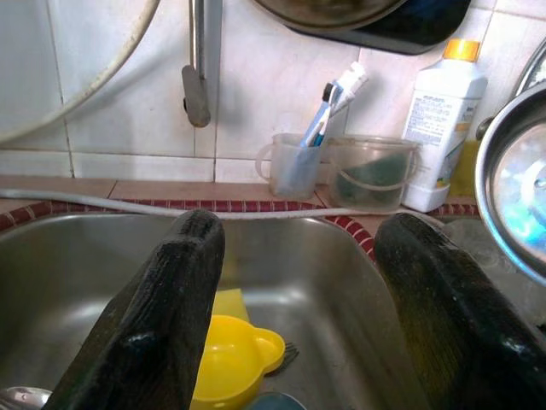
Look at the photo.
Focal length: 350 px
Input: Determine whether pixel (51, 243) is positioned at a distance of less than 200 millimetres from the camera. (Y/N)
Output: N.
Input: Tell me if pixel (50, 79) is beyond 600 millimetres from the camera. (Y/N)
Output: N.
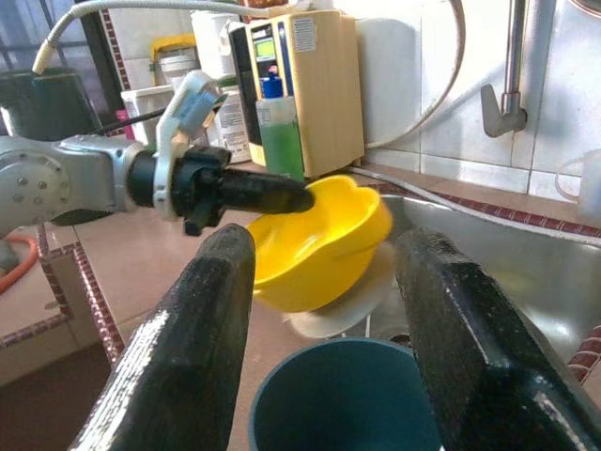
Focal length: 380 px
Input: Determine whether pixel (254, 174) is positioned at a distance of less than 500 millimetres from the camera. (Y/N)
Output: Y.
Input: Tell me if pixel (322, 226) is beyond 200 millimetres from the camera. (Y/N)
Output: Y.
